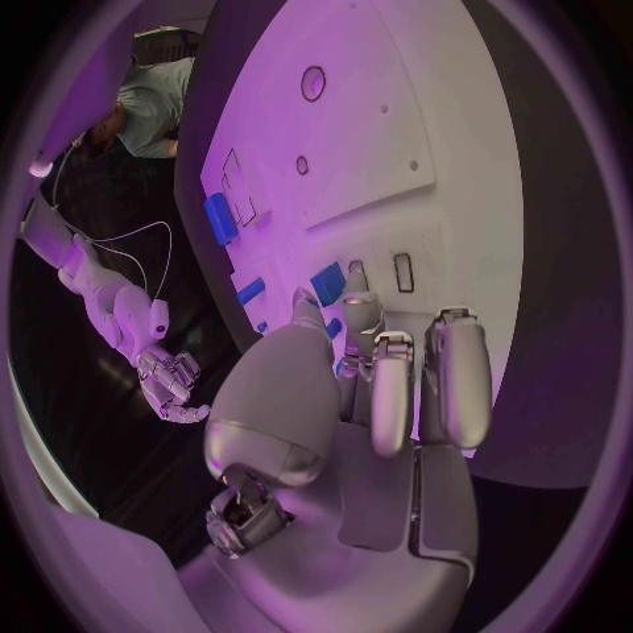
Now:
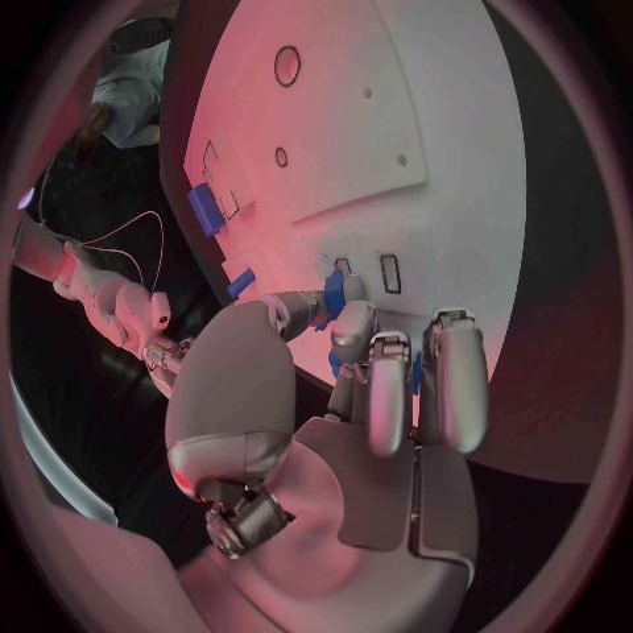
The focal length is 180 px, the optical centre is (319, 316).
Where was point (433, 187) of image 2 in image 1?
[441, 189]
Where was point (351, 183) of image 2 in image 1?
[368, 187]
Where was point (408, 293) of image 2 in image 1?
[420, 291]
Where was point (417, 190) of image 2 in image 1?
[427, 192]
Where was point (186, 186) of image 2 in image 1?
[201, 196]
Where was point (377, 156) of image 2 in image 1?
[392, 162]
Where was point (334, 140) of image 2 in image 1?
[353, 149]
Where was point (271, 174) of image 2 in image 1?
[290, 182]
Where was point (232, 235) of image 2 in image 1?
[244, 245]
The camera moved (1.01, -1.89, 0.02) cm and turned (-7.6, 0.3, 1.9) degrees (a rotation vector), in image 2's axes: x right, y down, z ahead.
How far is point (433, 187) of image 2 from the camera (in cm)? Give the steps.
Same point in image 1: (441, 189)
Lens distortion: too large to triangulate
Depth by eye ≈ 7.2 cm
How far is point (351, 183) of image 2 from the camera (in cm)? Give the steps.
Same point in image 1: (368, 187)
Lens distortion: too large to triangulate
Depth by eye ≈ 9.3 cm
